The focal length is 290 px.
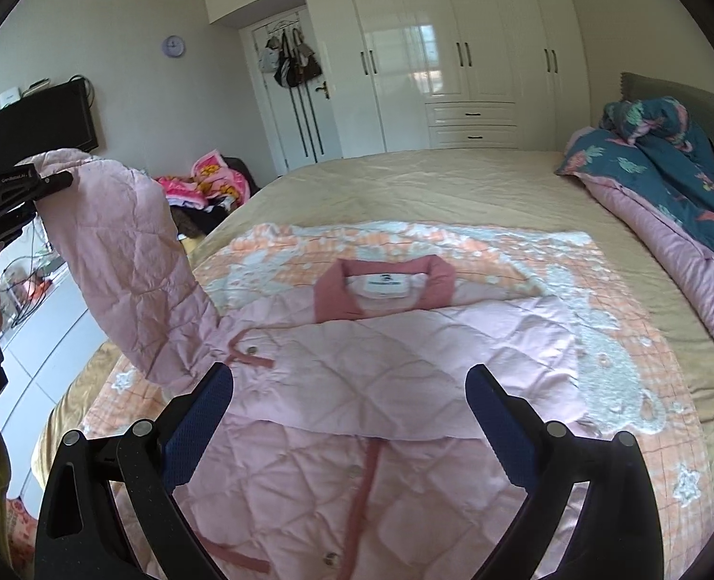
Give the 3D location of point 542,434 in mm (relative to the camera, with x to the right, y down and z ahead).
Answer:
(52, 40, 62)

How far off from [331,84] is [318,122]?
2.335 feet

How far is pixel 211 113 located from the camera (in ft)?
6.679

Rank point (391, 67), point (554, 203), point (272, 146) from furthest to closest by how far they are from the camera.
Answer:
point (272, 146) → point (391, 67) → point (554, 203)

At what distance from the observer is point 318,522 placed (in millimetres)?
210

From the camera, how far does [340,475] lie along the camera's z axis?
0.253m

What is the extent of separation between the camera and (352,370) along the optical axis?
32.5 centimetres

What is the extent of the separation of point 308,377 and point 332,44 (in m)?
2.616

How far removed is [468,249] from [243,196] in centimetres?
193.4

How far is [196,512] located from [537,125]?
9.499 ft

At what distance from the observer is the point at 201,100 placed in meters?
1.882

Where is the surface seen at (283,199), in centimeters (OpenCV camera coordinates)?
(-28.9, -35.8, 109.3)

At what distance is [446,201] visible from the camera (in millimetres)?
822

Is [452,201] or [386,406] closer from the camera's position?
[386,406]

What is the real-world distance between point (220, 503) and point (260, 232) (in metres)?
0.638

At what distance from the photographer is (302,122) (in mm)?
2771

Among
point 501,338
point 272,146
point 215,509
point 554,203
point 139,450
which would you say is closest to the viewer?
point 139,450

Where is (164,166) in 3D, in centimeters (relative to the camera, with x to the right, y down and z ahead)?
(-138.9, -89.5, 163.6)

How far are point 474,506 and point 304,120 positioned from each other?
3336 mm

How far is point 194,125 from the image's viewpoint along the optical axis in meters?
1.868

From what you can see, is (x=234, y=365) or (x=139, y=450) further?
(x=234, y=365)

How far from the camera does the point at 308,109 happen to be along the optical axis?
2.656 m

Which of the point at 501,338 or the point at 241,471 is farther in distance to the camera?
the point at 501,338
